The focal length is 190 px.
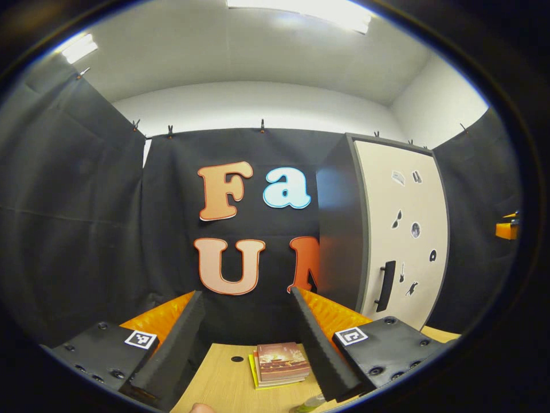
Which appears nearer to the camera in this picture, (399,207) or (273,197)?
(399,207)

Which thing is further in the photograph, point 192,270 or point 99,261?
point 192,270

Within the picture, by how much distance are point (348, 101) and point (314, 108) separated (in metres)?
0.55

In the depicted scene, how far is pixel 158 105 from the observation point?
119.5cm

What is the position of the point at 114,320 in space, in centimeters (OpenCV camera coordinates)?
(-59.2, 52.0, 36.2)

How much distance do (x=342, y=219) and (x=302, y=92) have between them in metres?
1.64

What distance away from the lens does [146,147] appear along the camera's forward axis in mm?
838

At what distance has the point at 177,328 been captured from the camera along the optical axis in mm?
74

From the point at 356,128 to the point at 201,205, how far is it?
160.9 centimetres

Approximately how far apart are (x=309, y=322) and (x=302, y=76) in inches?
85.99

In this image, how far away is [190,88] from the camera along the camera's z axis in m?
1.27

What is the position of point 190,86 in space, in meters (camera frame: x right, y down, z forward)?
(-0.748, -1.338, 1.279)

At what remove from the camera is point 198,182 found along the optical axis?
2.829 ft

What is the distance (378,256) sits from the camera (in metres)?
0.37

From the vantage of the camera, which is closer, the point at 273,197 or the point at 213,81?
the point at 273,197

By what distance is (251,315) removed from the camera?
2.441 feet

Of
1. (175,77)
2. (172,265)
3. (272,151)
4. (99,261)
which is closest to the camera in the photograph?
(99,261)

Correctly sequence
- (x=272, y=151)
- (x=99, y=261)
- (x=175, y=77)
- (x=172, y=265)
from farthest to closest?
1. (x=175, y=77)
2. (x=272, y=151)
3. (x=172, y=265)
4. (x=99, y=261)

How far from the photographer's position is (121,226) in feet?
1.91

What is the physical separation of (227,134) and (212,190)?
1.314ft

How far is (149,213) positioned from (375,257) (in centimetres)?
95.2

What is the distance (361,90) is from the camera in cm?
163.3

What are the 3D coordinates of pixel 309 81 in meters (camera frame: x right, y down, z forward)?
(0.457, -1.540, 1.545)
